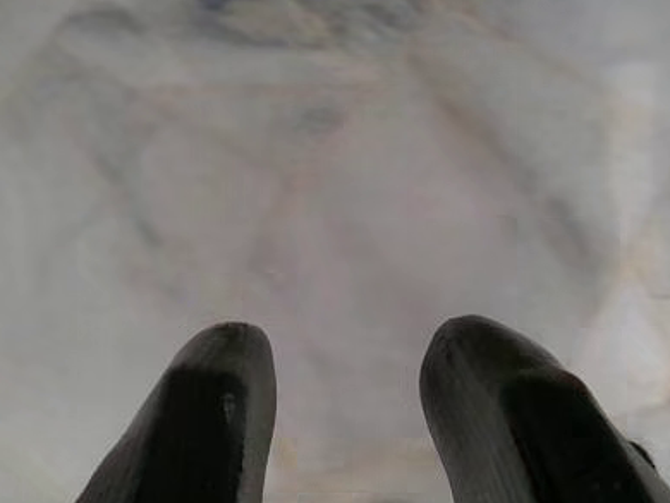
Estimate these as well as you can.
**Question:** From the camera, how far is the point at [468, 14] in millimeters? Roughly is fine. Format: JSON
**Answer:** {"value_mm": 799}

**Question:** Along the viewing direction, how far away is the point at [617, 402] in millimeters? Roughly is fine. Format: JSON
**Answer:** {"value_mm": 655}

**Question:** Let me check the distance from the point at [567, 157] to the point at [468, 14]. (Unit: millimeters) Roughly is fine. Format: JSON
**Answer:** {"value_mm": 198}

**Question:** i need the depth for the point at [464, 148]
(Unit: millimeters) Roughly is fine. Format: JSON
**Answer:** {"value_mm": 736}

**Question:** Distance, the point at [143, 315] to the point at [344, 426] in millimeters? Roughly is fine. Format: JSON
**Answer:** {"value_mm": 228}

